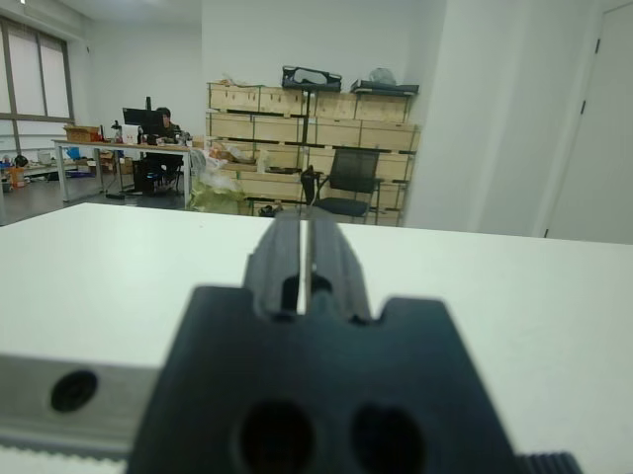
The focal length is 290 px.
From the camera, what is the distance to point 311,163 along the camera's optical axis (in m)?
2.382

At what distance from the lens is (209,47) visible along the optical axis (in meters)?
2.737

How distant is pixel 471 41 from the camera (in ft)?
5.999

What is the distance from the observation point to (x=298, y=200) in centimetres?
228.7

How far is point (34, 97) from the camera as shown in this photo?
11.999 ft

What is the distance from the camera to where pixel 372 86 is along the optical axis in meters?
2.268

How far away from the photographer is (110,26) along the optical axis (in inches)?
140.64

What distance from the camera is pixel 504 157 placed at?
1929 millimetres

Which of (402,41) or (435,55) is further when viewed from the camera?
(402,41)

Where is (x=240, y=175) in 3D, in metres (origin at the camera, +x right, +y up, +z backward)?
(-0.479, 0.501, -2.292)

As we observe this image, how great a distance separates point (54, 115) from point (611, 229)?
5.797 m

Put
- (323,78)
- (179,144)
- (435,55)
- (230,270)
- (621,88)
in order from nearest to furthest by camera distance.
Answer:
(230,270) < (621,88) < (435,55) < (323,78) < (179,144)

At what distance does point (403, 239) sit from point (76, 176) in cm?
408.2

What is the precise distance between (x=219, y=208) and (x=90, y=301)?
1921mm

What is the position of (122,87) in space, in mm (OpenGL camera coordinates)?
(-2332, 1972, -3759)

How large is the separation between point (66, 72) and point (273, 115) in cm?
375.5

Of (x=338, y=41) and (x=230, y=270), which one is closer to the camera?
(x=230, y=270)

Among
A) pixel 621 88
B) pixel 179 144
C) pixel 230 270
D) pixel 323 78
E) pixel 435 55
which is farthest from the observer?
pixel 179 144

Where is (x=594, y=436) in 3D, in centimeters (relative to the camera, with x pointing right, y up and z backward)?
(19.2, -13.0, -17.9)

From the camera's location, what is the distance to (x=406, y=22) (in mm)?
2527

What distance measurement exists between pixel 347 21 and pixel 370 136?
118.3 centimetres

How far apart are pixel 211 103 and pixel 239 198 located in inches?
35.64

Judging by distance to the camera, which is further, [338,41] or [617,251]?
[338,41]
